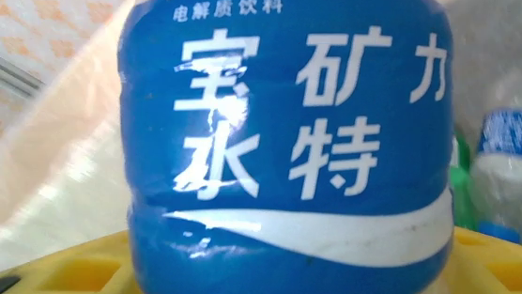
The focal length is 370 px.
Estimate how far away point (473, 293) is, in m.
0.064
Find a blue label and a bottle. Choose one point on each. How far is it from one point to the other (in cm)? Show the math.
Blue label: pixel (512, 131), depth ~ 29.8 cm
Bottle: pixel (286, 113), depth ~ 5.5 cm
Gap across the image ~ 17.4 cm
Depth gap = 29.8 - 5.5 = 24.3 cm
Total distance = sqrt(gap across the image**2 + depth gap**2) = sqrt(17.4**2 + 24.3**2) = 29.9 cm
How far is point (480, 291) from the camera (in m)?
0.062
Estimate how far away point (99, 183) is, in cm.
16.0
